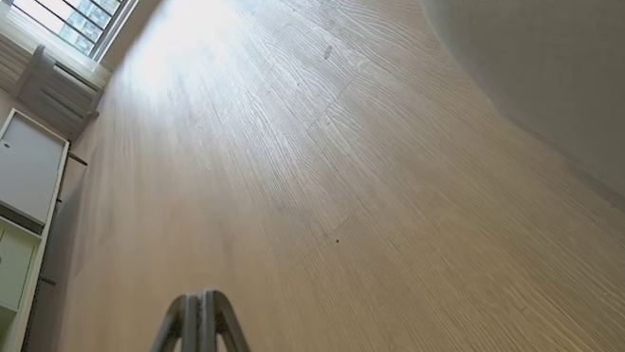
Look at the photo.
Query: Estimate the distance from the camera to the point at x=124, y=286. (in centimetres) A rough figure will do. Just the number.
Result: 136
Query: What's the depth of the point at x=406, y=101 in this frame (centimetres)? A rough figure will do. Just the number.
Result: 89
Query: How far away from the viewer does the point at x=13, y=57 sit (centimetres)? A rough figure will do. Just the number.
Result: 305
Query: Tell me if the point at x=57, y=53 is nearer to the camera than 170 cm. (Y/N)
Result: N
Query: what depth is the point at x=67, y=118 at
(in centimetres) A rough figure will do. Just the number.
Result: 328
Query: The point at x=457, y=330: less than 79 cm from camera? (Y/N)
Result: Y
Query: Estimate how far from the lens the point at x=229, y=170 is. (in centimetres) A rough figure will do. Just the number.
Result: 125
